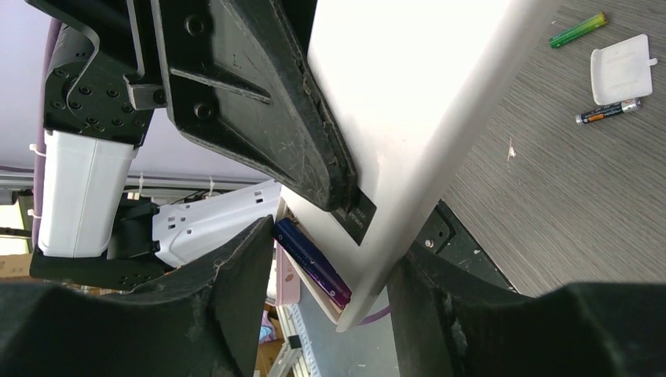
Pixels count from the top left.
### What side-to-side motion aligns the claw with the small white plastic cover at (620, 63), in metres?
0.235 m to the right.

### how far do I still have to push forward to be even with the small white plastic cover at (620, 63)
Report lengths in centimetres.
17.2 cm.

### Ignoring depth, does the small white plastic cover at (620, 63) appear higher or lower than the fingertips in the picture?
Higher.

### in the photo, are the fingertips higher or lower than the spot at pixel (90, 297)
Higher.

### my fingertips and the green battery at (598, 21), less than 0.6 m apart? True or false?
True.

